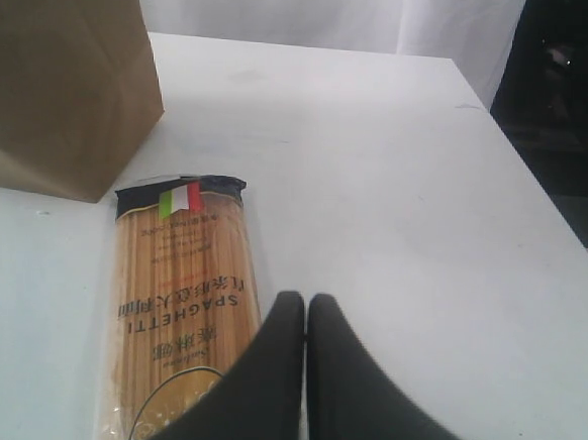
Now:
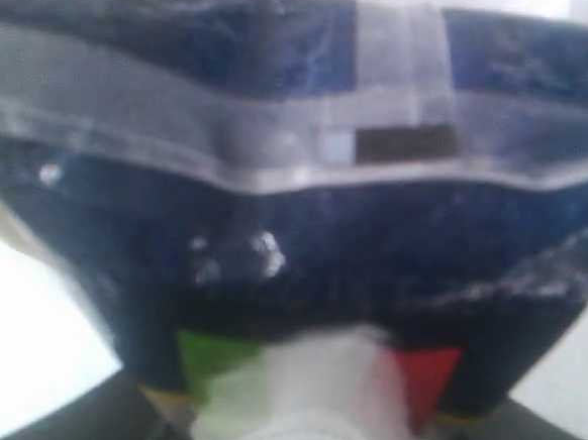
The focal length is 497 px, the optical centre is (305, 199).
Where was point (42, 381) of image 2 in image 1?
out of view
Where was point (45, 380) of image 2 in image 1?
out of view
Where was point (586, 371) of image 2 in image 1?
[512, 205]
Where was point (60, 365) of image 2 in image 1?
out of view
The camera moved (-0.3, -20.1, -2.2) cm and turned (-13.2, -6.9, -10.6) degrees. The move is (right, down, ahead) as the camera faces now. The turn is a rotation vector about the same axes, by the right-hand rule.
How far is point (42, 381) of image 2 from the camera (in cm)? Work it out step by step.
Same point in image 1: out of view, so can't triangulate
Depth ≈ 36.5 cm
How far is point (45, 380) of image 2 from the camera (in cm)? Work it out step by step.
Same point in image 1: out of view, so can't triangulate
Depth ≈ 36.5 cm
